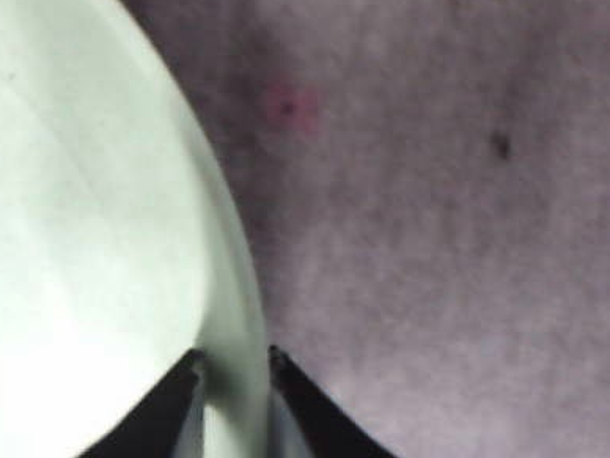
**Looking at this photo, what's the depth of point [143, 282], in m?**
0.134m.

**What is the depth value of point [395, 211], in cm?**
13.2cm.

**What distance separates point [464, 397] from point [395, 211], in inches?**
1.6in.

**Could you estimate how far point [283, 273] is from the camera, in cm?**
13.6cm.

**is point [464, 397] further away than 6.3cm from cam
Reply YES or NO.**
YES.

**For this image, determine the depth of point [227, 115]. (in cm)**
12.9cm.

